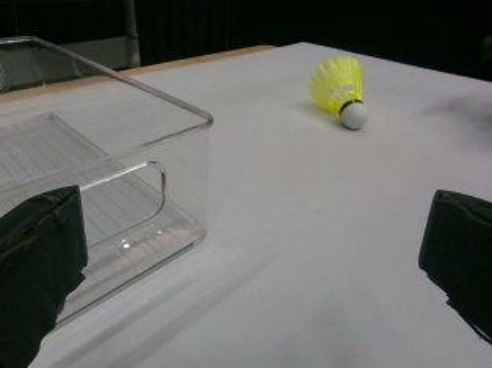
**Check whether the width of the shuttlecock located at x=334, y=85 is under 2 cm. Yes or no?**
no

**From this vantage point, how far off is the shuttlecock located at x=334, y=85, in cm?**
about 37.3 cm

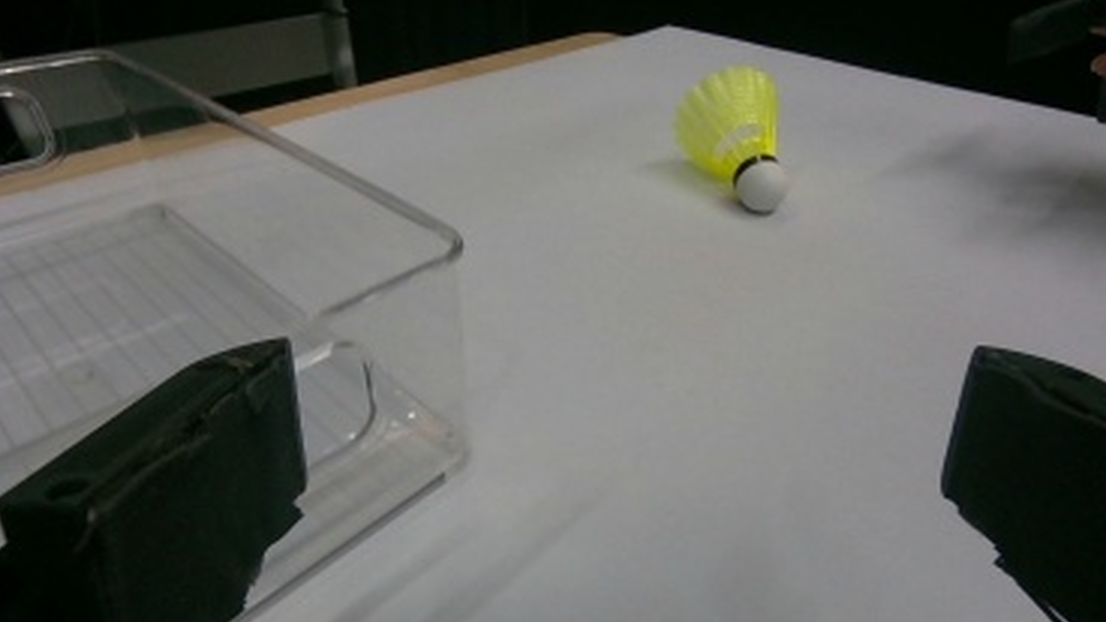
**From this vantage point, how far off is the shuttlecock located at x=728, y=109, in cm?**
about 36.6 cm

